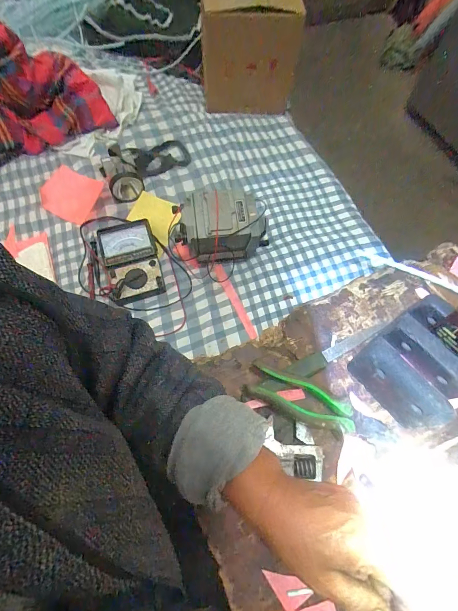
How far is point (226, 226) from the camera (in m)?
0.61
